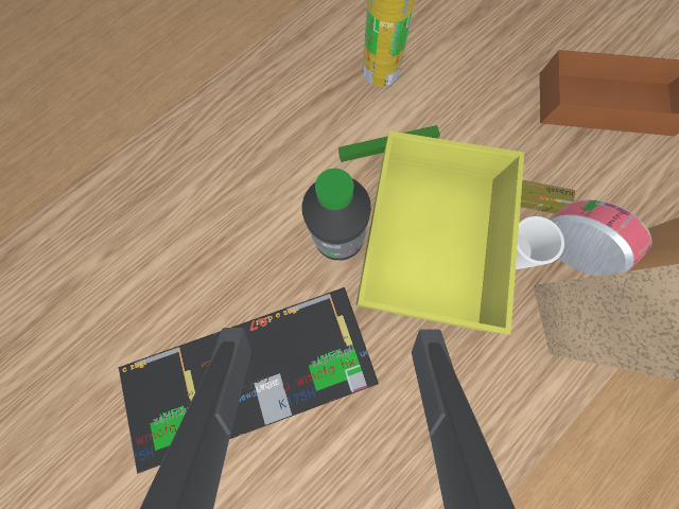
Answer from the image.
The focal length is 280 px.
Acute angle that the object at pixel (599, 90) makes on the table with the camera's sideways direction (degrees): 7 degrees
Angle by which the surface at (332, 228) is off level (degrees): 56 degrees
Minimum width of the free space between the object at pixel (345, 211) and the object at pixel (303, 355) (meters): 0.049 metres
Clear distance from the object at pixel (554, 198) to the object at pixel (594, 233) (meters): 0.010 metres
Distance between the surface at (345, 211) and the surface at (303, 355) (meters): 0.122 metres
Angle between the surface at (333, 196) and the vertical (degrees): 90 degrees
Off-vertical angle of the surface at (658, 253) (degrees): 5 degrees
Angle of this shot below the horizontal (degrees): 78 degrees
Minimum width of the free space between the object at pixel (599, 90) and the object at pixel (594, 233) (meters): 0.133 metres
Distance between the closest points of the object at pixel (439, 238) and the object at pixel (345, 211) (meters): 0.005 metres
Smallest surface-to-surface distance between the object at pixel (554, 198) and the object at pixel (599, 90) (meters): 0.098 metres
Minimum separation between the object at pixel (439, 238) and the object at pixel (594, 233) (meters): 0.048 metres
